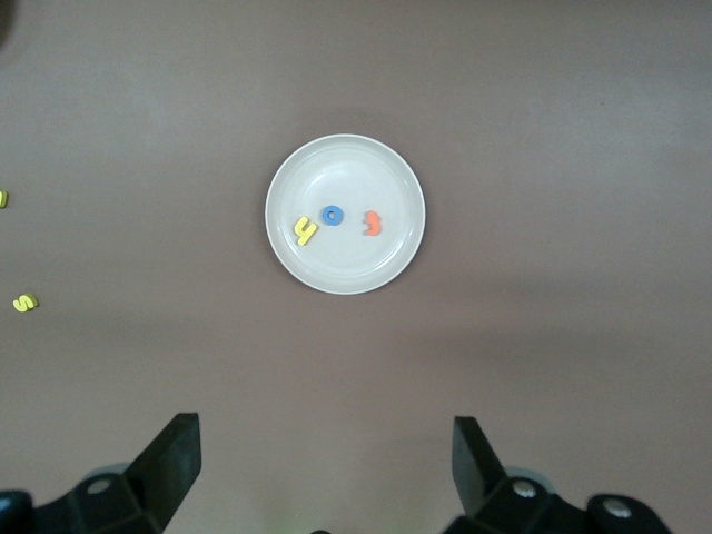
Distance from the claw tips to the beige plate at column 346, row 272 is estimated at 15.9 inches.
